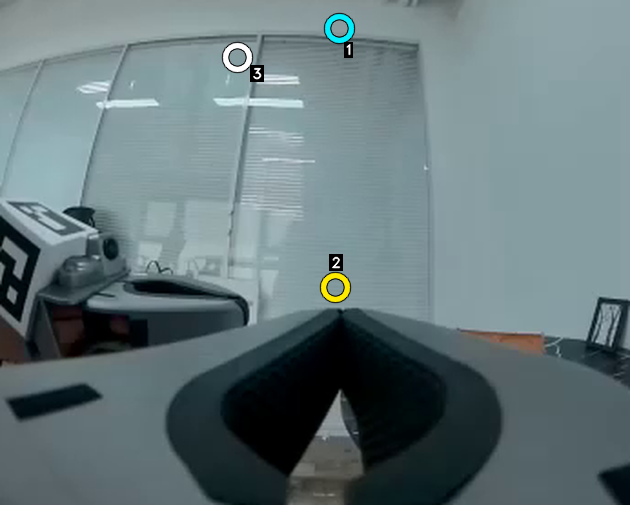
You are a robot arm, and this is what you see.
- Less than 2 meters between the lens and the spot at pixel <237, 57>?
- yes
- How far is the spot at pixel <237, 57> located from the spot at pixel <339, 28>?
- Best guess: 0.70 meters.
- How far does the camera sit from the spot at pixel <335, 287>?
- 1.47 meters or so.
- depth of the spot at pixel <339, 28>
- Somewhere near 1.38 meters.
